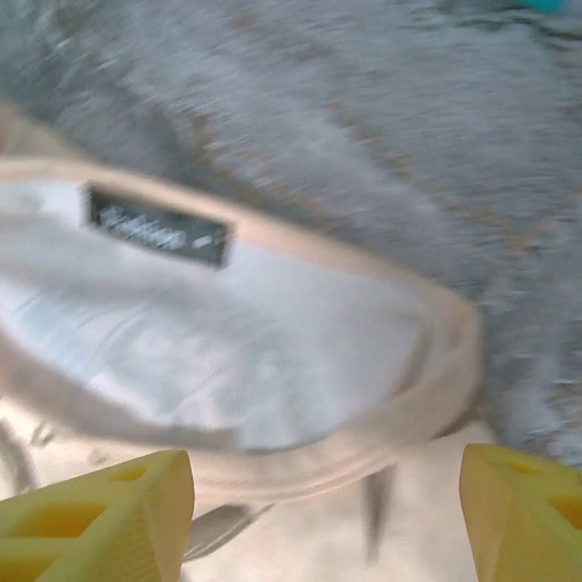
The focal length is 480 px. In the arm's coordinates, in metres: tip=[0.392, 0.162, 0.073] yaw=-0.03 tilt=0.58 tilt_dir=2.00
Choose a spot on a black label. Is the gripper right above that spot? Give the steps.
Black label: at (187, 235)
Where the gripper would land: (360, 435)
Gap right in the image ≈ -0.057 m
Gap up in the image ≈ 0.058 m
Image right, in the arm's axes = (cos(yaw), sin(yaw)) = (cos(-0.03), sin(-0.03)) = (1.000, -0.030)
Image up, in the arm's axes = (-sin(yaw), cos(yaw)) = (0.030, 1.000)
Move = gap right × image right + gap up × image up = -0.057 × (1.000, -0.030) + 0.058 × (0.030, 1.000) = (-0.055, 0.060) m
Target = tip + move = (0.392, 0.162) + (-0.055, 0.060) = (0.337, 0.222) m
Distance to move = √((-0.055)² + 0.060²) = 0.081 m
Lined up (within 0.02 m)? 0.081 ≥ 0.02, so no
